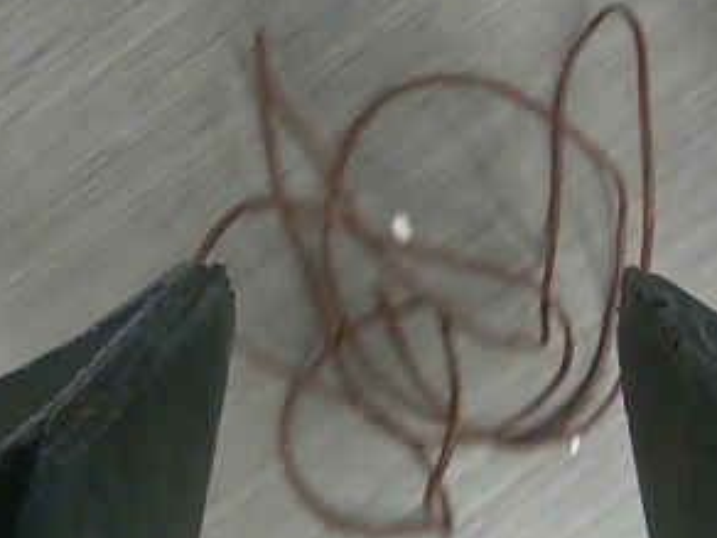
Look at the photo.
Q1. Quick one: depth of the spot at (121, 246)? Roughly is fine.
A1. 8 inches

Q2. What's the distance to the spot at (317, 214) from the camera position? Roughly is fine.
A2. 8 inches

Q3. Find the depth of the spot at (320, 423). Roughly is fine.
A3. 8 inches

Q4. How far into the scene is the spot at (551, 224), counting from the camera? Roughly is fine.
A4. 8 inches

Q5. Find the distance between the spot at (386, 350) and the camera. Roughly is fine.
A5. 8 inches

Q6. How much distance lies between the spot at (74, 33) and the spot at (386, 350), point to point? Roughly is fine.
A6. 4 inches

Q7. From this vantage point, how far off is the spot at (74, 33)? Roughly is fine.
A7. 7 inches

